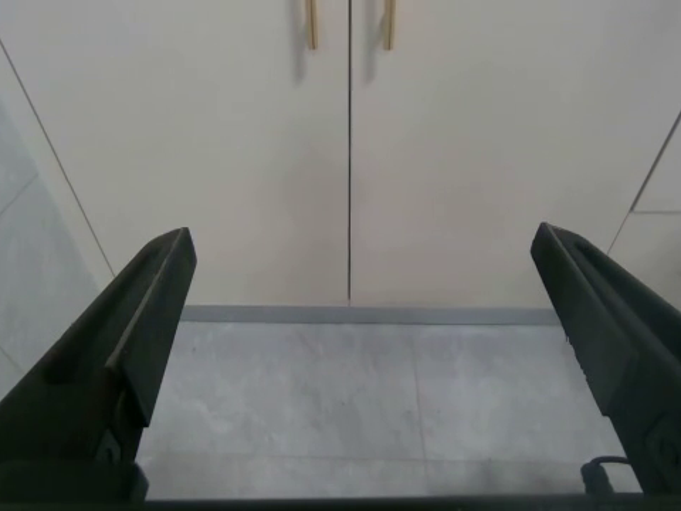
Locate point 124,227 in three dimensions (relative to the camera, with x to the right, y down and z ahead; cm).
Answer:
(-33.4, -4.2, 69.9)

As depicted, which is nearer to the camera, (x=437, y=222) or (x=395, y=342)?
(x=437, y=222)

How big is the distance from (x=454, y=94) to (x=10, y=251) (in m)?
0.595

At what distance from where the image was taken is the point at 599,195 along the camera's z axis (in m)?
0.645

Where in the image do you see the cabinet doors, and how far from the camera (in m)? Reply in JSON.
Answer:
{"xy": [348, 142], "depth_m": 0.599}

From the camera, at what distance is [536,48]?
51.4 cm

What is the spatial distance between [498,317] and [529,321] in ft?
0.214

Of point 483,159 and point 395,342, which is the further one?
point 395,342

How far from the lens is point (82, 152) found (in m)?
0.612

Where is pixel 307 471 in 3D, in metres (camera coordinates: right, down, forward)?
(-0.053, 0.336, 0.705)

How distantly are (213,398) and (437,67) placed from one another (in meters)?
0.633

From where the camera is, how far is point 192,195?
65.8cm

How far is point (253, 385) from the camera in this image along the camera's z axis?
2.680ft

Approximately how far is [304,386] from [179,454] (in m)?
0.231

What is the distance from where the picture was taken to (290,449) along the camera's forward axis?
73.1cm

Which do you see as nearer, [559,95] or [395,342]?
[559,95]

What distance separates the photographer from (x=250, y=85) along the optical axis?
0.550m

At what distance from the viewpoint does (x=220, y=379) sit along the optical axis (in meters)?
0.824
